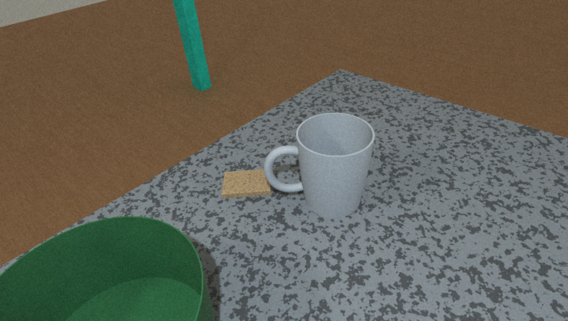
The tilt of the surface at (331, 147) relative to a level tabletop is 85 deg.
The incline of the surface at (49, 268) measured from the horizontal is 87 deg.
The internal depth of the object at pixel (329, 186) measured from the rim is 9 cm.
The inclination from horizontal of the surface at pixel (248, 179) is 0 deg.
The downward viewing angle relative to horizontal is 39 deg.
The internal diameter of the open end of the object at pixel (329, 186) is 8 cm.
